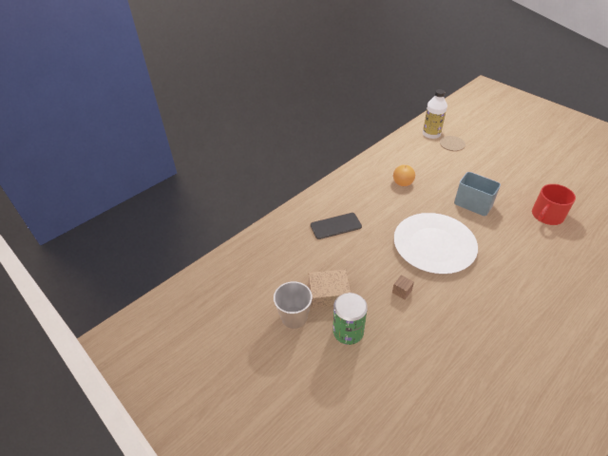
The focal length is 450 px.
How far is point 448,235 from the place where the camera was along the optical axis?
1286 millimetres

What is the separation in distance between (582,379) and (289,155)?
6.529 feet

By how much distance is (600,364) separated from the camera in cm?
100.9

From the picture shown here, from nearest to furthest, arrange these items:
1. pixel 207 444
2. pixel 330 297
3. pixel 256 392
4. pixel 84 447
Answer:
pixel 207 444 < pixel 256 392 < pixel 330 297 < pixel 84 447

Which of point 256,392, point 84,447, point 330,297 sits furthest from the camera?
point 84,447

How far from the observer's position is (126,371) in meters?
1.02

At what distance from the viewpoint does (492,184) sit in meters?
1.34

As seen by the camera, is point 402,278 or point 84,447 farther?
point 84,447

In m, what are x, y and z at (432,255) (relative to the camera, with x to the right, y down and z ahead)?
(0.351, 0.074, 1.236)

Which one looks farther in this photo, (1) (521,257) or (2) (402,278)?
(1) (521,257)

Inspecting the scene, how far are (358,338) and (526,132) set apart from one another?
3.534ft

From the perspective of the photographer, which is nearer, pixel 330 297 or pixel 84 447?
pixel 330 297

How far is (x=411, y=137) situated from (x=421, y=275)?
2.076ft

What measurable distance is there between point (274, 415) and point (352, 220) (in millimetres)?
599

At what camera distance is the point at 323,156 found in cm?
267.5

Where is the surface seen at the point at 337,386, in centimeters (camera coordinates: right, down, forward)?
(7.3, 34.5, 98.8)

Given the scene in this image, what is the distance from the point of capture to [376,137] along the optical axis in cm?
279.6

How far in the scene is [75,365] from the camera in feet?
1.98

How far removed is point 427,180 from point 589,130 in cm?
67.8

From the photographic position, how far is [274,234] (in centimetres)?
131.1

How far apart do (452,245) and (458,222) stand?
0.08 m

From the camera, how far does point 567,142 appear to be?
1.59 meters

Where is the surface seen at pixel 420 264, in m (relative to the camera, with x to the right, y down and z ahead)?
(0.308, 0.097, 1.202)
